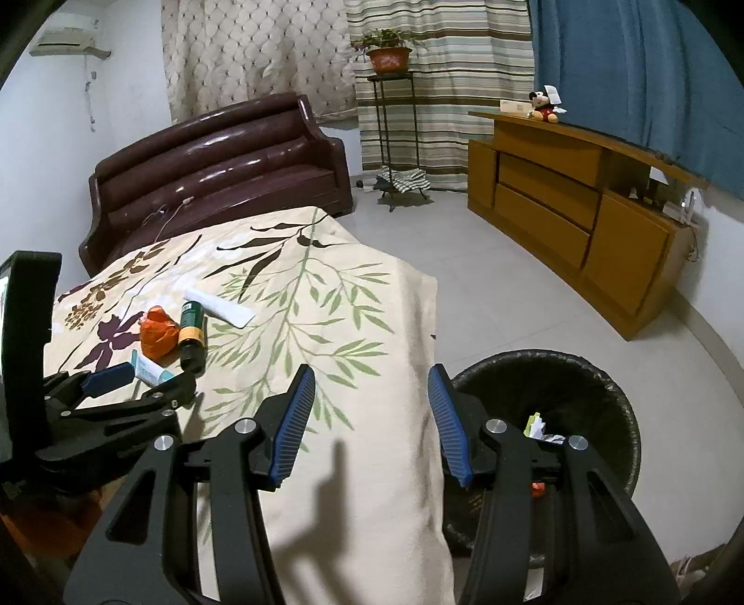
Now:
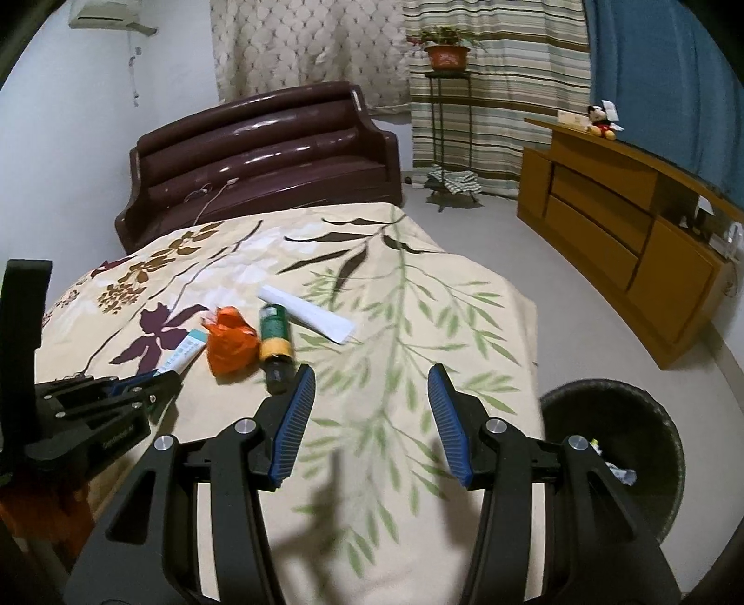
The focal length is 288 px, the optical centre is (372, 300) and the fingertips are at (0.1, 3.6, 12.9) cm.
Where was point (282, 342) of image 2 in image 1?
[193, 329]
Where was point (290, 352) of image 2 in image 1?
[201, 337]
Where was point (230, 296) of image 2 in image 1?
[166, 301]
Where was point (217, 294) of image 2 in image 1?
[156, 301]
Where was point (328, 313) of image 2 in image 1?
[235, 305]
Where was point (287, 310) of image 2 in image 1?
[202, 305]
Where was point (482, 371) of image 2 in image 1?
[353, 339]
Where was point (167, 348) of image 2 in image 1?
[117, 349]
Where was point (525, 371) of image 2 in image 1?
[400, 338]
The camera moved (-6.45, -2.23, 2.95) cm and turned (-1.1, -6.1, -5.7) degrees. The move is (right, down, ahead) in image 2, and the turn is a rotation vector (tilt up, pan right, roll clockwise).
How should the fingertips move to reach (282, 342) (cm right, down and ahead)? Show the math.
Same point in image 1: (193, 329)
Lens distortion: too large to triangulate
Estimated depth ≈ 18.8 cm
Right of the camera ≈ -6.1 cm
Down from the camera ≈ 2.8 cm
From the fingertips = (right, down, depth) - fingertips = (-6.1, 2.8, 18.8) - (0.1, 3.6, 12.9) = (-6.2, -0.8, 5.9) cm
If I closed now, would that point be between the fingertips? no
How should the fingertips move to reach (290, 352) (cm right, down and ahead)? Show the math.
Same point in image 1: (201, 337)
Lens distortion: too large to triangulate
Estimated depth ≈ 18.7 cm
Right of the camera ≈ -5.5 cm
Down from the camera ≈ 3.5 cm
From the fingertips = (right, down, depth) - fingertips = (-5.5, 3.5, 18.7) - (0.1, 3.6, 12.9) = (-5.6, -0.1, 5.8) cm
If I closed now, would that point be between the fingertips? no
